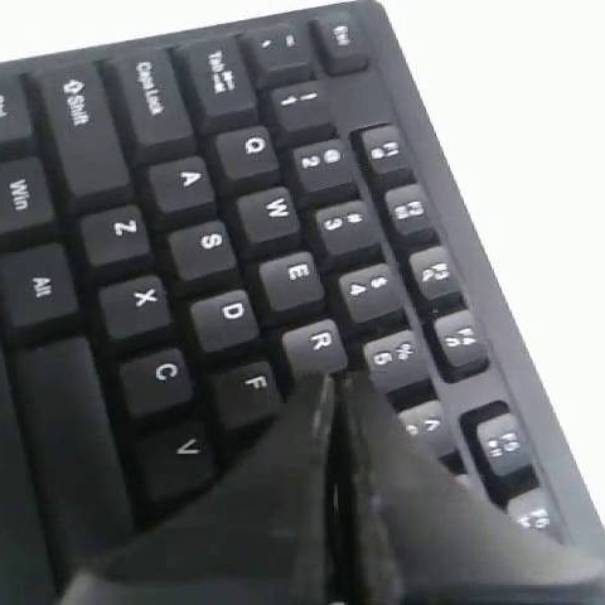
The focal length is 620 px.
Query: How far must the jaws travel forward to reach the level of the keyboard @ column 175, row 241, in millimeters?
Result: Approximately 47 millimeters.
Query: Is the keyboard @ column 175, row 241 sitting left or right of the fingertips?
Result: Left, as far as I can tell.
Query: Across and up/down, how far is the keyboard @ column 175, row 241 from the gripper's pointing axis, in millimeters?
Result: Shift 39 millimeters to the left and 28 millimeters up.
